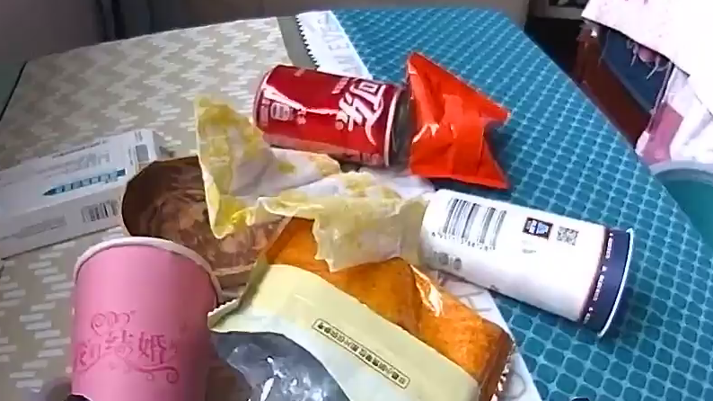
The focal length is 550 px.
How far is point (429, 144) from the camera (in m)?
0.341
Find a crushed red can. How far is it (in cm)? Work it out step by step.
Location: (350, 120)
Endpoints: (254, 103), (403, 128)
Apparent size = √((403 - 254)² + (128 - 103)²) = 151 px
Actual size ≈ 10.0 cm
Distance = focal length · actual size / apparent size = 550 · 10.0 / 151 = 36.4 cm
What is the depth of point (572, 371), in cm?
26.2
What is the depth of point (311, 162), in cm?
34.3
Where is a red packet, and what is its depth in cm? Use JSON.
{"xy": [455, 115], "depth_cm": 34.6}
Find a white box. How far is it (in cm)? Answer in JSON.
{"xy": [47, 200], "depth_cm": 33.0}
